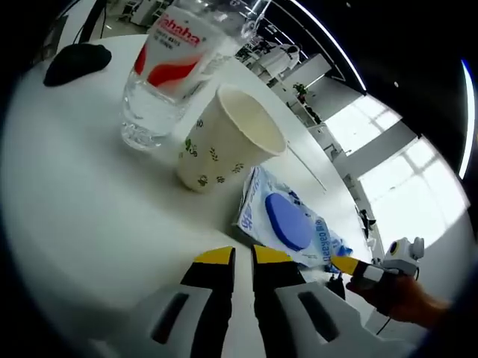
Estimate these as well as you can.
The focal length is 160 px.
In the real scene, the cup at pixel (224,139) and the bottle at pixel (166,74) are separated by 0.05 metres, point to point.
